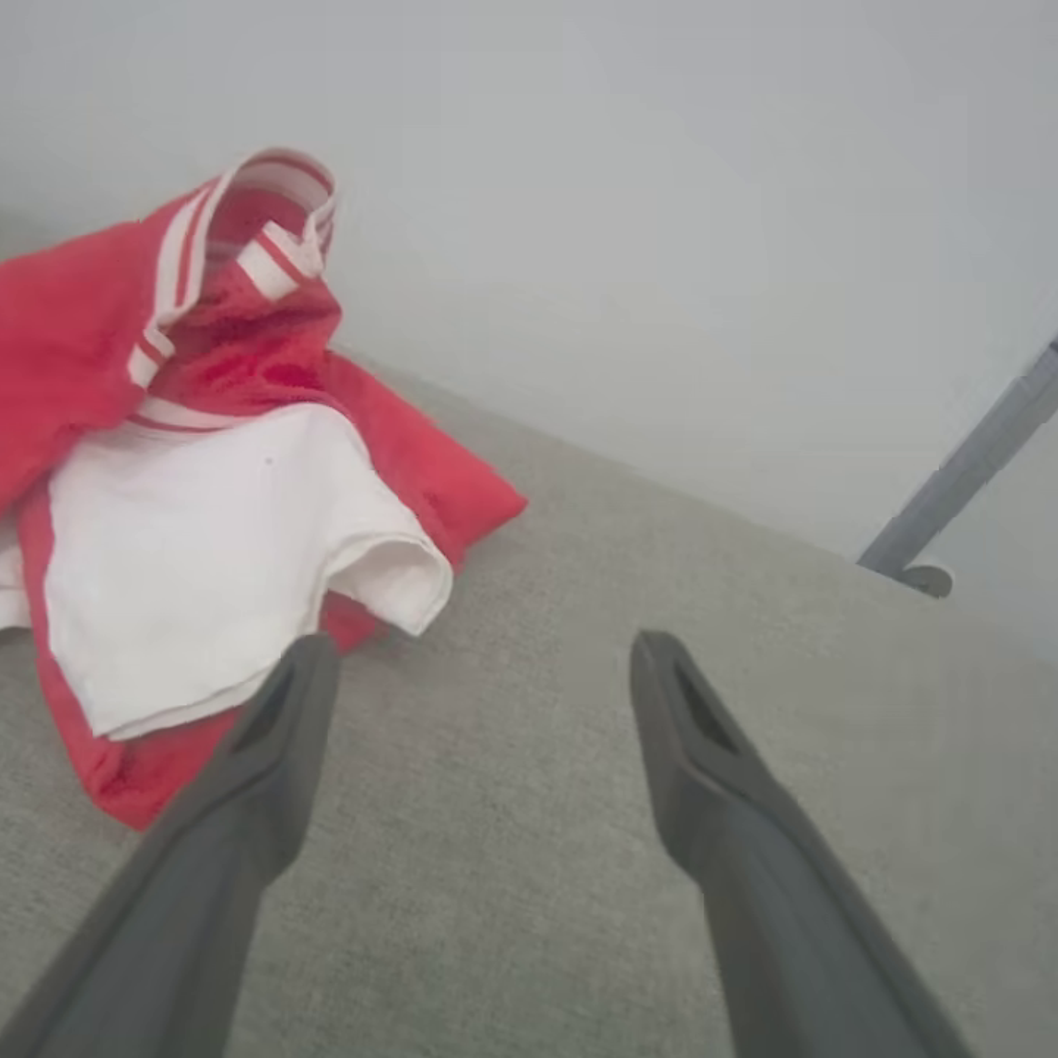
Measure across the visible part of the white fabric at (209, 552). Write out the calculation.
Real size ≈ 9.7 cm
Endpoints: (47, 616), (382, 485)
Apparent size = √((382 - 47)² + (616 - 485)²) = 360 px
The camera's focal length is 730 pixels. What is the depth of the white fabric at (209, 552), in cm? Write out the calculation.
Depth = focal length · real size / apparent size = 730 · 9.7 / 360 = 19.7 cm
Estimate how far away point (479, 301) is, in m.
0.530
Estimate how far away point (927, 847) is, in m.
0.256
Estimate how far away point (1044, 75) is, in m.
0.368
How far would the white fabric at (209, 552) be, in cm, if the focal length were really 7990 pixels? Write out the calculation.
Depth = focal length · real size / apparent size = 7990 · 9.7 / 360 = 215.3 cm
